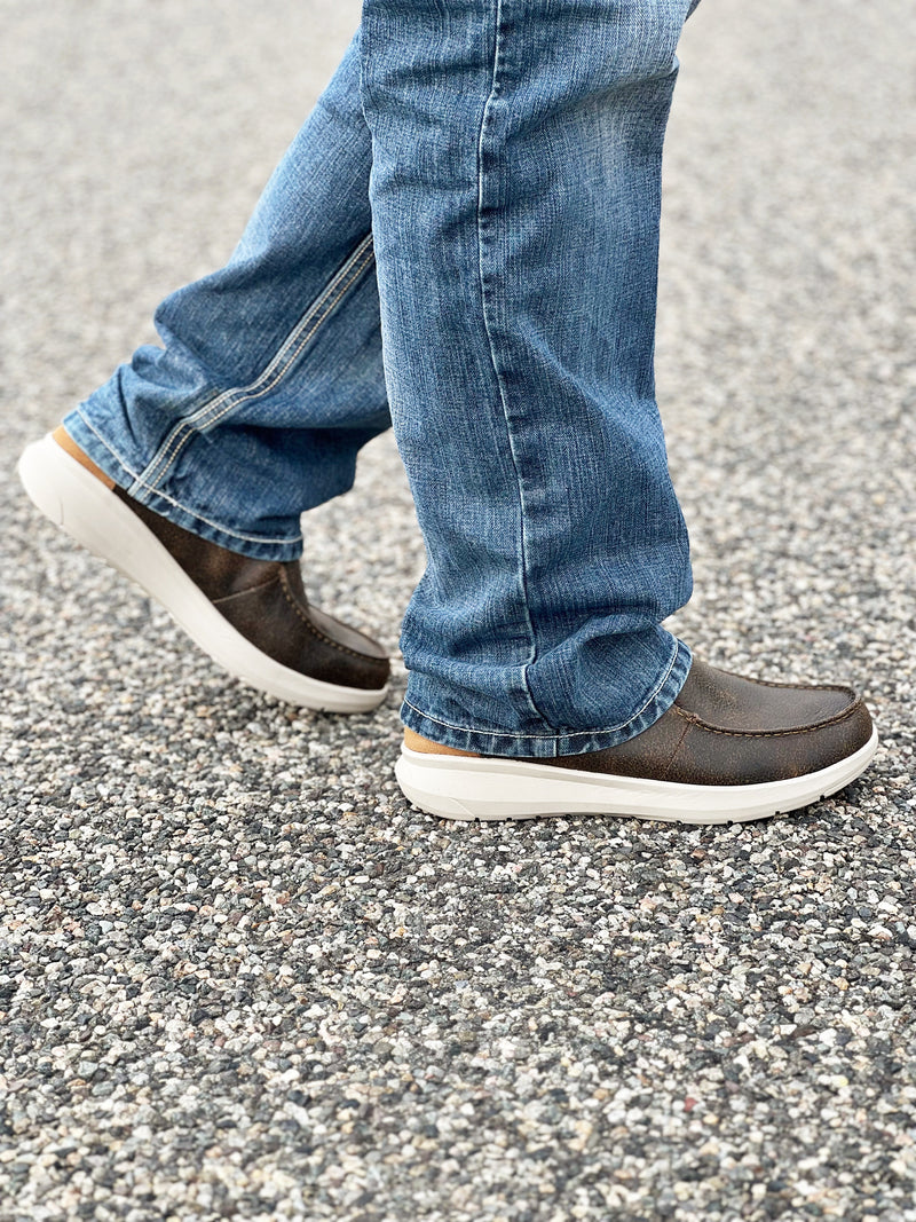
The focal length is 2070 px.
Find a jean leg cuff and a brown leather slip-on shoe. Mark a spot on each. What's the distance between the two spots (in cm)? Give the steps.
Jean leg cuff: at (560, 735), depth ≈ 128.2 cm
Brown leather slip-on shoe: at (669, 759), depth ≈ 128.9 cm
Gap across the image ≈ 7.0 cm
Depth gap = 128.9 - 128.2 = 0.7 cm
Straight-line distance = √(gap across the image² + depth gap²) = √(7.0² + 0.7²) = 7.0 cm
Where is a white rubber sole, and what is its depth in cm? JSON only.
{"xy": [603, 794], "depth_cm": 130.4}
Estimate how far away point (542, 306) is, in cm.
115.9
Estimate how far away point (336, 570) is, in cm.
171.5
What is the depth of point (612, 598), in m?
1.235
